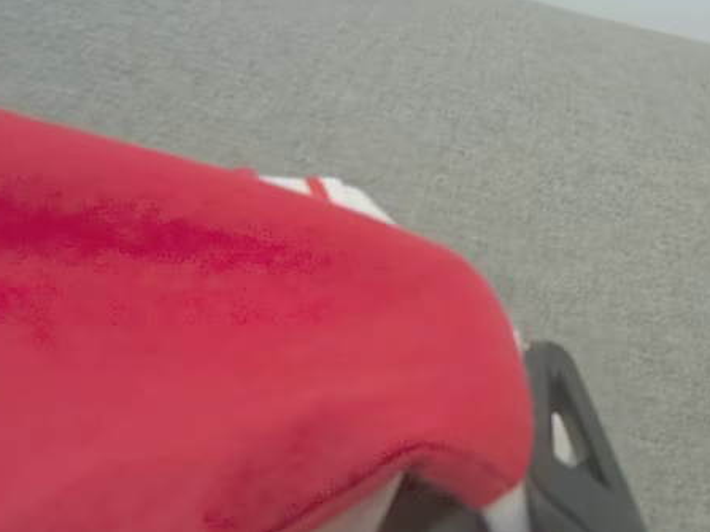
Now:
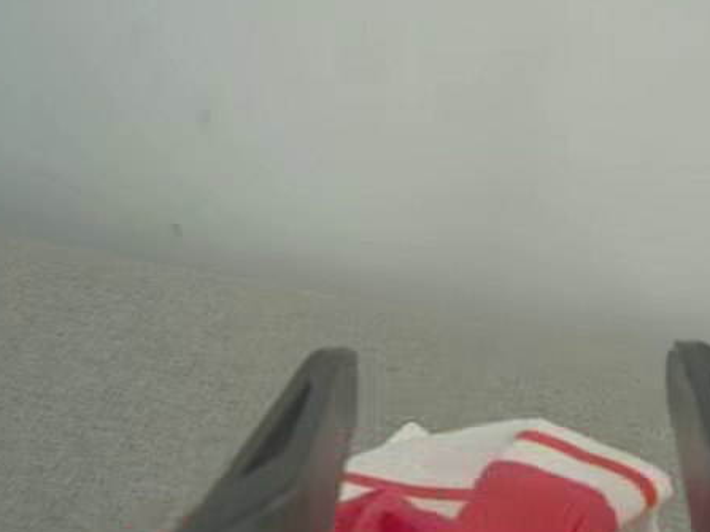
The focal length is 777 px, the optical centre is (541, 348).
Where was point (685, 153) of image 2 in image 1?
out of view
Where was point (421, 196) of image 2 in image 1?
out of view
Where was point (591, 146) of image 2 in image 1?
out of view
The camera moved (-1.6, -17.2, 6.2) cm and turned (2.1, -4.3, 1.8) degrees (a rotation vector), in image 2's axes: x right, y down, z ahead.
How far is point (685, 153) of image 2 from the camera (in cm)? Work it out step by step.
In image 1: out of view, so can't triangulate
Estimated depth ≈ 40.5 cm
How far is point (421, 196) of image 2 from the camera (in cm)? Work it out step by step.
In image 1: out of view, so can't triangulate
Estimated depth ≈ 43.5 cm
